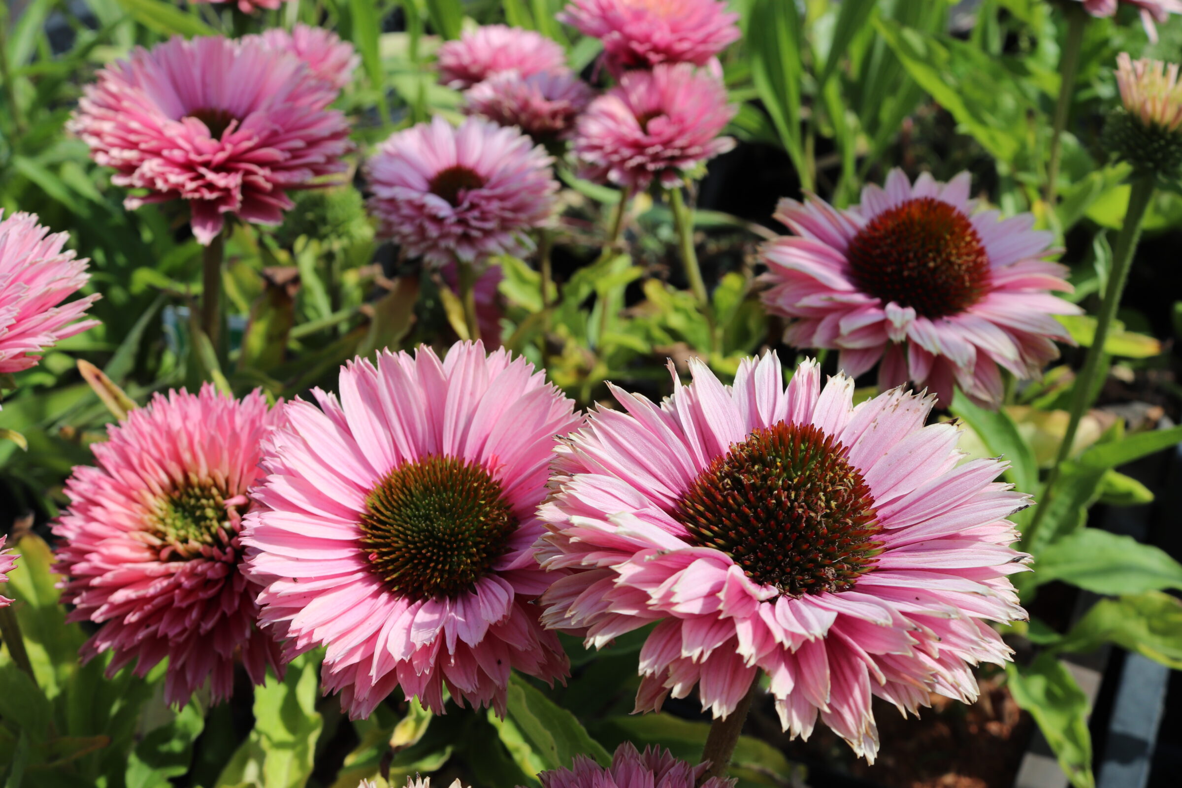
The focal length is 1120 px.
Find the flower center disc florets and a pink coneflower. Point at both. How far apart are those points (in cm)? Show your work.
Flower center disc florets: pixel (785, 511), depth ≈ 19.6 cm
Pink coneflower: pixel (783, 545), depth ≈ 19.5 cm
Offset in the image plane ≈ 0.6 cm
Depth offset = 19.6 - 19.5 = 0.1 cm
Total distance = sqrt(offset in the image plane^2 + depth offset^2) = sqrt(0.6^2 + 0.1^2) = 0.6 cm
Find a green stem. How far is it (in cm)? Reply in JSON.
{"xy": [1102, 335], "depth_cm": 29.4}
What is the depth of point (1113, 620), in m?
0.346
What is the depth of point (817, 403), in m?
0.210
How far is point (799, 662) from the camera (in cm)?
17.8
